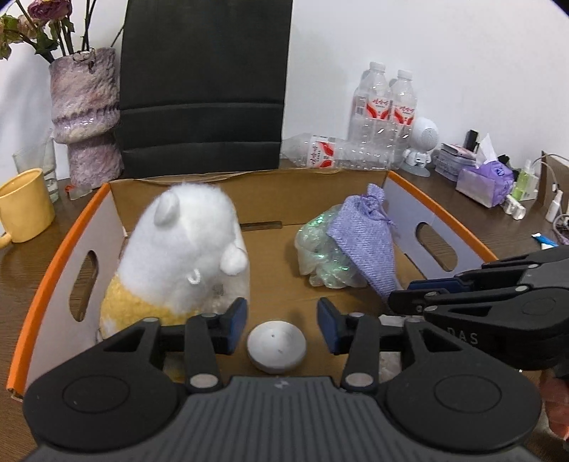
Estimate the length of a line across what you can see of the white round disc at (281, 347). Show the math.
True span ~ 4.1 cm
Opposite edges: (246, 347), (307, 347)
Span in the image = 307 - 246 = 61 px
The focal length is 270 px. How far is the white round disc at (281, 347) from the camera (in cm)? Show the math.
Depth = focal length * true span / span in the image = 270 * 4.1 / 61 = 18.1 cm
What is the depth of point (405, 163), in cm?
56.1
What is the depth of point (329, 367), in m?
0.171
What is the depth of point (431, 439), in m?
0.035
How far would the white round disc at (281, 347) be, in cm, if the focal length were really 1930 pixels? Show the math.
Depth = focal length * true span / span in the image = 1930 * 4.1 / 61 = 129.7 cm
